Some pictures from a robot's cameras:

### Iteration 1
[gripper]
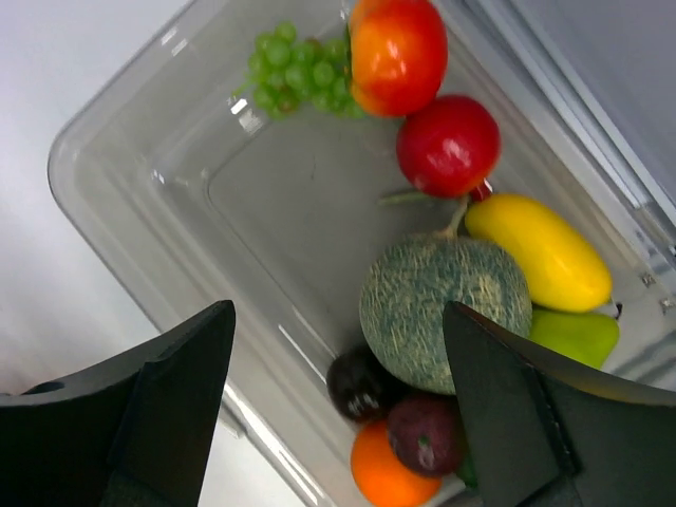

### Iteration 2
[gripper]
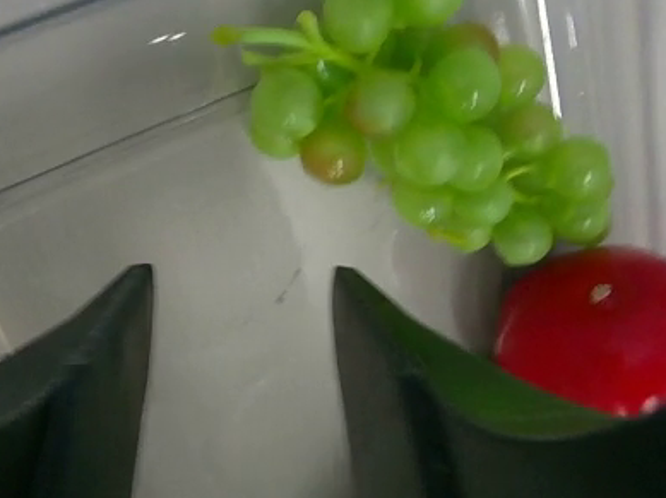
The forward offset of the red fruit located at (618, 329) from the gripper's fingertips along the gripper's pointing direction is 1.9 centimeters.

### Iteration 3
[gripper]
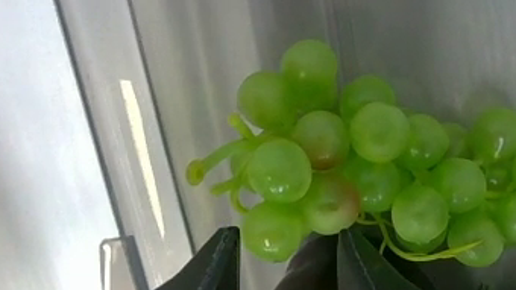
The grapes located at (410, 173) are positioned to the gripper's right.
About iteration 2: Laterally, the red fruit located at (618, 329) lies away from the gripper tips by 11.7 centimeters right.
